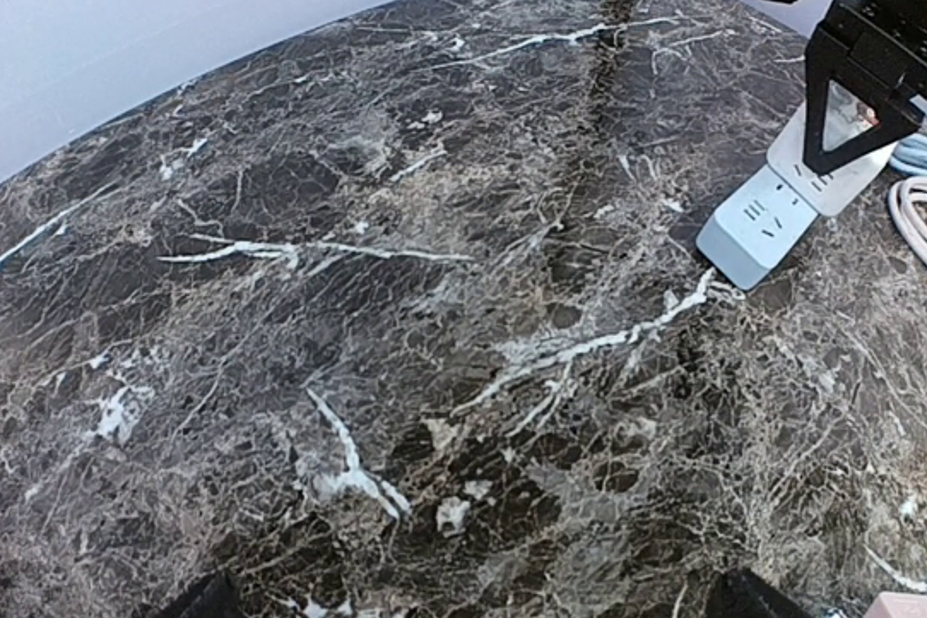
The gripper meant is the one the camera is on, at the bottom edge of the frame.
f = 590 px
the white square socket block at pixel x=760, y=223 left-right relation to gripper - Right
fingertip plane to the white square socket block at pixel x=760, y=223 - 223 mm
